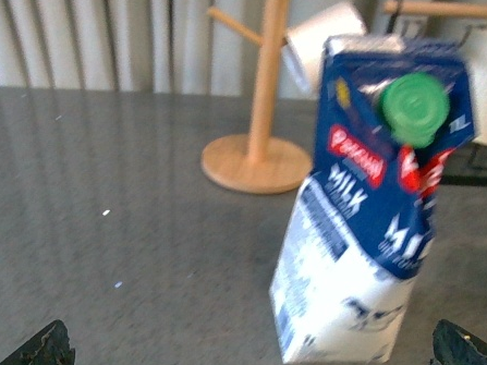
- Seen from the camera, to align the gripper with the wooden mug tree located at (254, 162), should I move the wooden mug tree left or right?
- Left
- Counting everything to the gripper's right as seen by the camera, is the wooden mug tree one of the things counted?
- Yes
